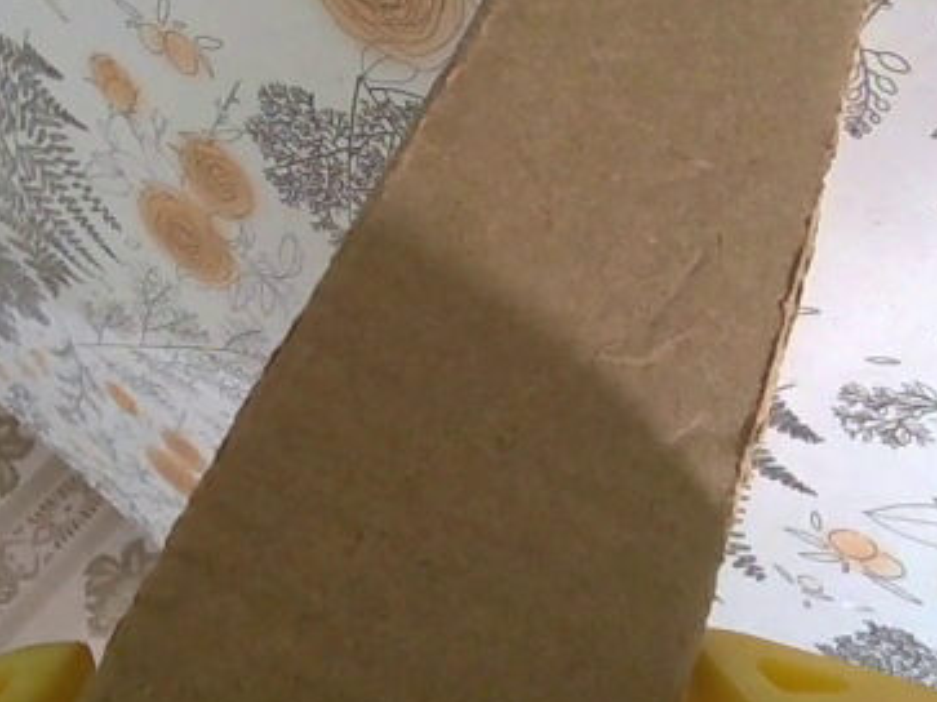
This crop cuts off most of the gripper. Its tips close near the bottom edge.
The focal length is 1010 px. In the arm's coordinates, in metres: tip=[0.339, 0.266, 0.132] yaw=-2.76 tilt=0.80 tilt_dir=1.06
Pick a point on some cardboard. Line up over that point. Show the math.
Cardboard: pixel (545, 383)
Where the gripper would land: (863, 48)
Gap right in the picture ~ -0.001 m
Gap up in the picture ~ 0.023 m (as if seen from straight overhead; perspective puts the point's pixel below the landing spot)
Picture right, in the arm's axes = (cos(yaw), sin(yaw)) = (cos(-2.76), sin(-2.76)) = (-0.928, -0.372)
Picture up, in the arm's axes = (-sin(yaw), cos(yaw)) = (0.372, -0.928)
Move = gap right * picture right + gap up * picture up = -0.001 * (-0.928, -0.372) + 0.023 * (0.372, -0.928) = (0.009, -0.021) m
Goal = tip + move = (0.339, 0.266) + (0.009, -0.021) = (0.348, 0.245) m
Distance to move = sqrt(0.009**2 + (-0.021)**2) = 0.023 m
Lined up already (within 0.02 m)? 0.023 >= 0.02, so no
